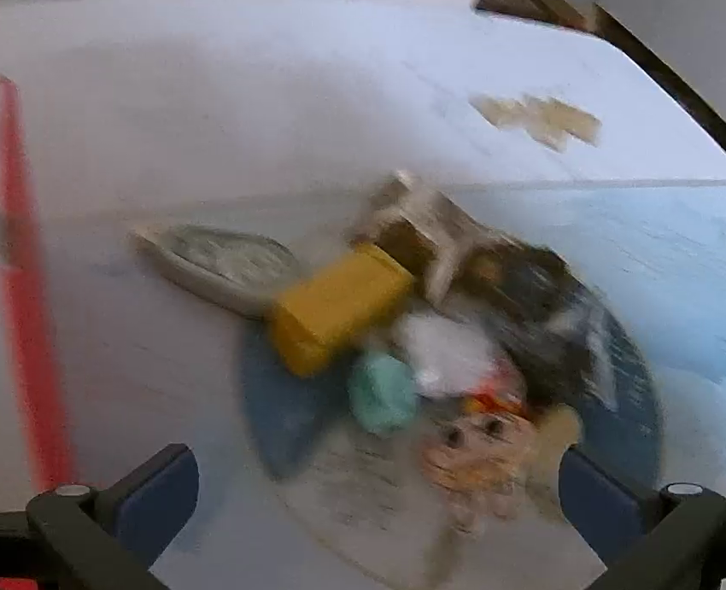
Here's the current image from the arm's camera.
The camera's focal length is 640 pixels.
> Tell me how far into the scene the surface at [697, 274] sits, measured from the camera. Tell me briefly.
About 44.5 centimeters from the camera.
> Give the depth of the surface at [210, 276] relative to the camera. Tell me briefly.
I'd estimate 32.1 centimeters.
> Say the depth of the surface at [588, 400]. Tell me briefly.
Roughly 34.3 centimeters from the viewpoint.
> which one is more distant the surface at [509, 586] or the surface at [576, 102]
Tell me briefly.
The farther one is the surface at [576, 102].
